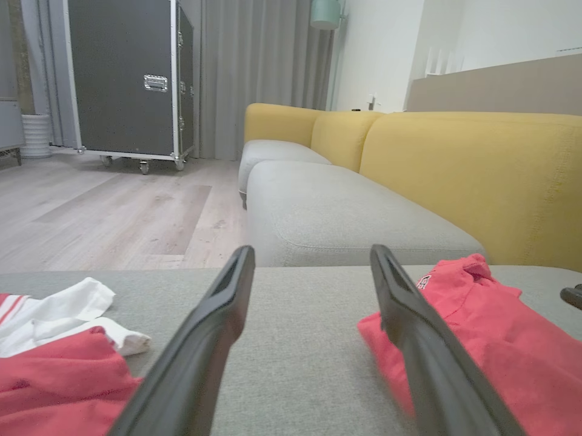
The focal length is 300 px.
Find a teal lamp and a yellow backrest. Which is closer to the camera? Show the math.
Teal lamp: at (319, 17), depth ~ 271.8 cm
Yellow backrest: at (527, 176), depth ~ 70.7 cm
Compare the depths: 70.7 < 271.8
Closer: yellow backrest
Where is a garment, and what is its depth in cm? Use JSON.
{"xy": [39, 323], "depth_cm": 23.5}
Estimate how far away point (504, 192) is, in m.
0.764
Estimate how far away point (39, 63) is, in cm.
271.9
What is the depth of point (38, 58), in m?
2.692
